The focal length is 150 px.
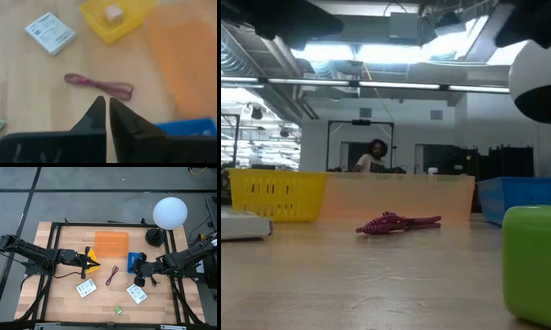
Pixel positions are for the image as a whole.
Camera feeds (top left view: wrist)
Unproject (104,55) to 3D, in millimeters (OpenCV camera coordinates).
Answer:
(-11, -62, 358)

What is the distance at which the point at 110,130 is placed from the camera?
8.9cm

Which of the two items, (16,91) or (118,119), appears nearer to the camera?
(118,119)

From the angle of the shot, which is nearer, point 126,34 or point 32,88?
point 32,88

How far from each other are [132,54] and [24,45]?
27.7 centimetres

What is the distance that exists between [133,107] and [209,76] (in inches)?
7.46

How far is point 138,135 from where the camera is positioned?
0.059 metres

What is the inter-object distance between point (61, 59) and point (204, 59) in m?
0.339

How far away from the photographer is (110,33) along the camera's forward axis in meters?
0.320

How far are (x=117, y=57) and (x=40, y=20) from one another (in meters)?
0.231

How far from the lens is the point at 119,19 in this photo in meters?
0.385

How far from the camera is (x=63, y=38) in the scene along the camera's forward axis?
14.01 inches

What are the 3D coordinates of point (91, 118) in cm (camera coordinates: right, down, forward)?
(-0.8, 1.8, 6.9)

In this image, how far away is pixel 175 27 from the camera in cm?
40.4

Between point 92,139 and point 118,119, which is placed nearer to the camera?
point 92,139

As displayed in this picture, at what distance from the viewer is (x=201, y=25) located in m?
0.410

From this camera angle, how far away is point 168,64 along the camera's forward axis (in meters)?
0.355
